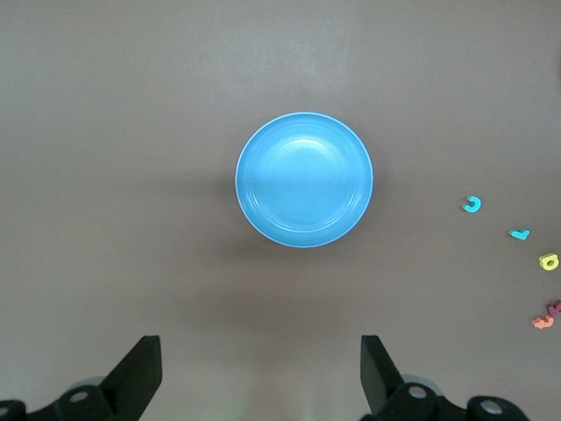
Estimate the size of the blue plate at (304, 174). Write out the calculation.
True size ≈ 19.6 cm
Edge pixels: (236, 179), (372, 179)
Size in the image = 372 − 236 = 136 px
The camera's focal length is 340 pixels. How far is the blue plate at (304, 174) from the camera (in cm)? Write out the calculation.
Distance from the camera = focal length × true size / size in the image = 340 × 19.6 / 136 = 49.0 cm
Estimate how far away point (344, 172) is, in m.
0.500
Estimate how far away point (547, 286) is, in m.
0.559
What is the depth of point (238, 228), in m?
0.532
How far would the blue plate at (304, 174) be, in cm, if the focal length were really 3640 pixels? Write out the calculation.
Distance from the camera = focal length × true size / size in the image = 3640 × 19.6 / 136 = 524.6 cm
